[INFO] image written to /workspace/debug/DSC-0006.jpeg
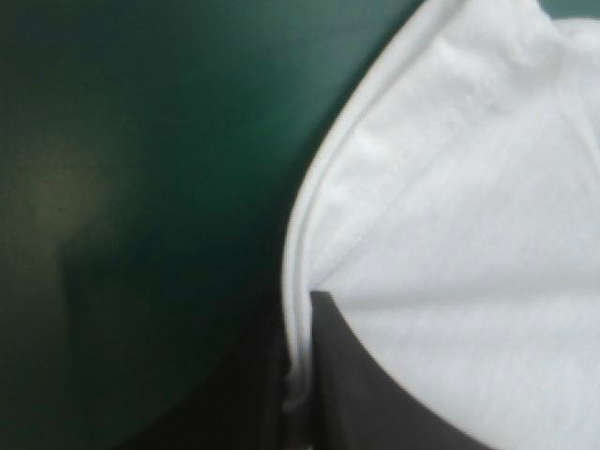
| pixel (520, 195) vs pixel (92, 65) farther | pixel (520, 195) |
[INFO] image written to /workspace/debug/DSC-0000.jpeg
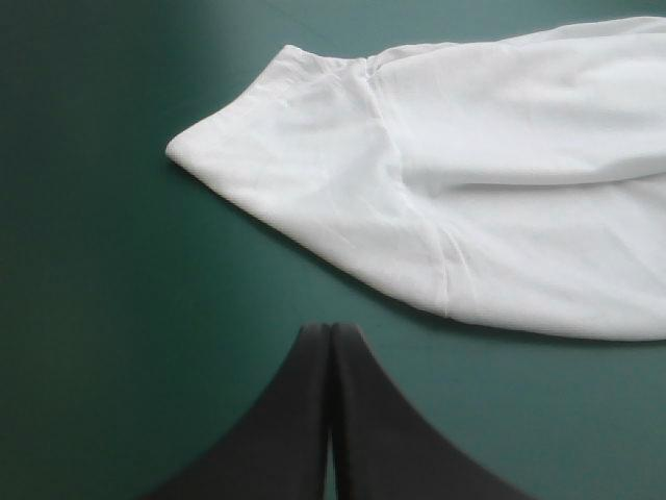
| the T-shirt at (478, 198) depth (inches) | 11.6 |
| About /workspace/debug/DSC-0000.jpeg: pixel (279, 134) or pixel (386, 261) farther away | pixel (279, 134) |
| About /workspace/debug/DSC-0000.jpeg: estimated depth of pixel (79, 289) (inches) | 10.1 |
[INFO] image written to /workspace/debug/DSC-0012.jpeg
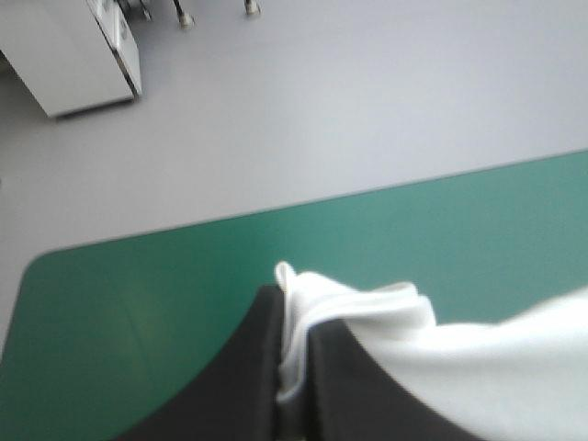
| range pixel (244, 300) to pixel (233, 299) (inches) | 0.5 |
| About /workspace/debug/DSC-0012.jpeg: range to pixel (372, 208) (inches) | 23.0 |
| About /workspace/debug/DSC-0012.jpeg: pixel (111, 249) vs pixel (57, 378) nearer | pixel (57, 378) |
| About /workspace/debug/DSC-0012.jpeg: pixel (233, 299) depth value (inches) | 20.6 |
